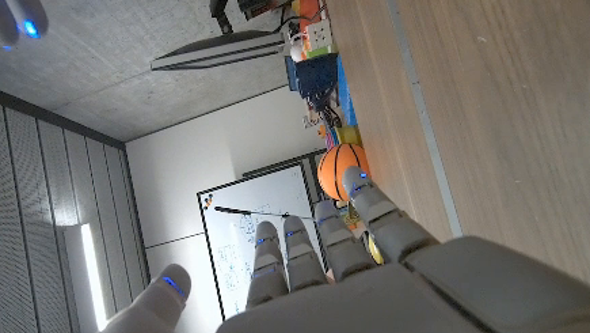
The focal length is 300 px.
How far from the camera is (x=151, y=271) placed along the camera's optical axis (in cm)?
210.6

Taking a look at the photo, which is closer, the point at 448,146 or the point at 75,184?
the point at 448,146

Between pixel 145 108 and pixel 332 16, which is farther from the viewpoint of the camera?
pixel 145 108

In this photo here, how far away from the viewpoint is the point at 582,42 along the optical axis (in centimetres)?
15.3

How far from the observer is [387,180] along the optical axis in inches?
19.01

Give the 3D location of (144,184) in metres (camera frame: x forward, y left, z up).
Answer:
(2.252, 1.215, -0.124)

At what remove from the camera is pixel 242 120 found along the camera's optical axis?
2.33 metres

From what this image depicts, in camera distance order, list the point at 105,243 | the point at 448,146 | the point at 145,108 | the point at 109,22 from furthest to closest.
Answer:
1. the point at 145,108
2. the point at 105,243
3. the point at 109,22
4. the point at 448,146

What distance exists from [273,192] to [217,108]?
2.667 feet

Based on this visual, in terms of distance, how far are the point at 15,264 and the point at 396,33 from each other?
5.586 feet

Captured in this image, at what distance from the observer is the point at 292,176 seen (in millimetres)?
1998

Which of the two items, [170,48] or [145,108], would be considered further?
[145,108]

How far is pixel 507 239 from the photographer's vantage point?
0.22 metres

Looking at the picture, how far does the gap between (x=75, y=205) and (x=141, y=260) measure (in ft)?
2.13

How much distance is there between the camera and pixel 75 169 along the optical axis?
1706mm

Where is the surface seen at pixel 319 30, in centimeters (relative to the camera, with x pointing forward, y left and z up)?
(79.5, -4.8, 29.5)

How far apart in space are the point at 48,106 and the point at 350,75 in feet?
6.18

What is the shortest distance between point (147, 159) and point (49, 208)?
0.91m

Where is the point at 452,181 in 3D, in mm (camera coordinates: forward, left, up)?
(286, -131, -14)

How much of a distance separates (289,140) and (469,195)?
2.05 m

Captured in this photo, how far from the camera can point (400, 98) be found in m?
0.36

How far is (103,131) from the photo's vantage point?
80.74 inches

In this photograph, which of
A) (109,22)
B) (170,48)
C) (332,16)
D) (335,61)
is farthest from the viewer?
(170,48)
